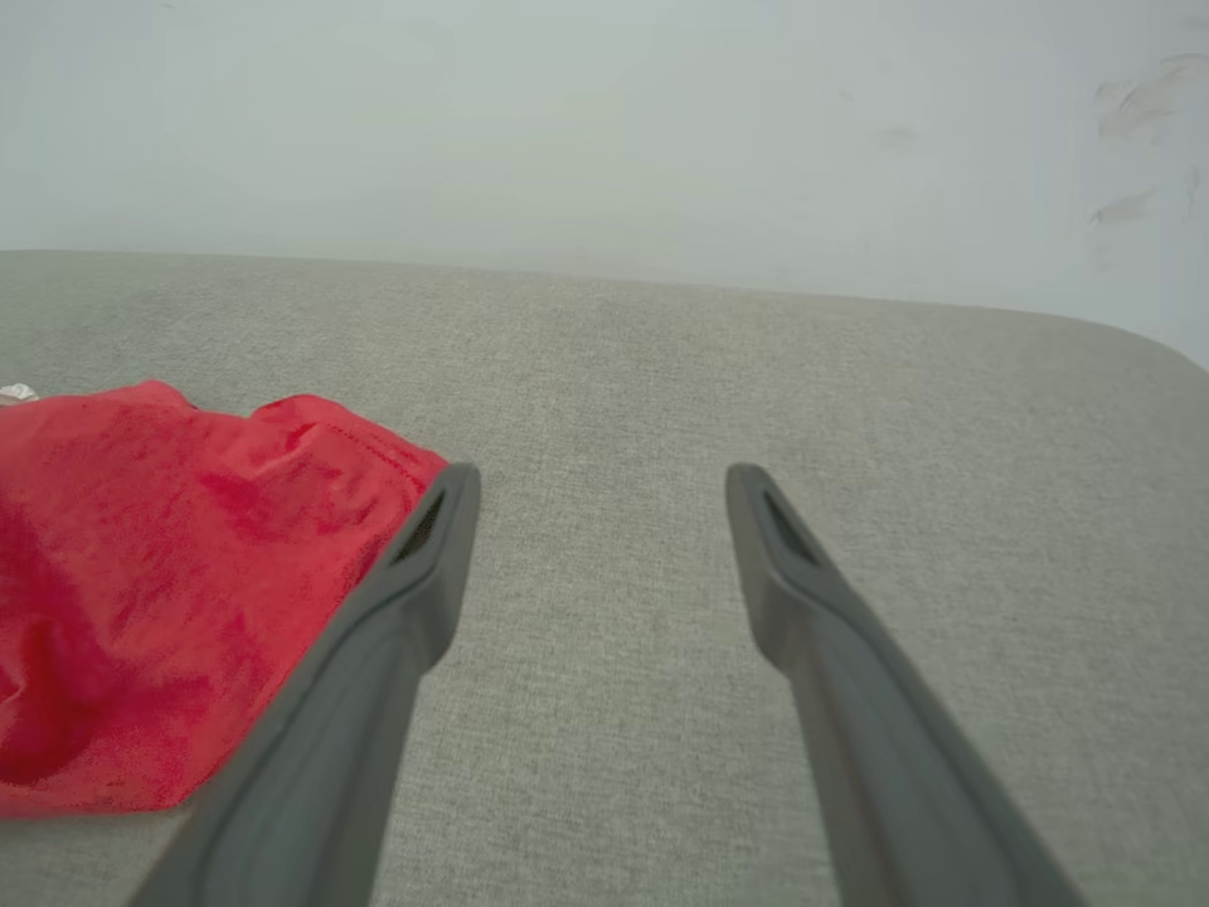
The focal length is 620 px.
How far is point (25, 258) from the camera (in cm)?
49.5
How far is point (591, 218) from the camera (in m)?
0.598
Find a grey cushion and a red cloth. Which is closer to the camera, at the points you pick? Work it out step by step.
Grey cushion: at (1125, 581), depth ≈ 23.9 cm
Red cloth: at (100, 556), depth ≈ 19.7 cm
Compare the depths: 19.7 < 23.9
Answer: red cloth
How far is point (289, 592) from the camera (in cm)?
21.2
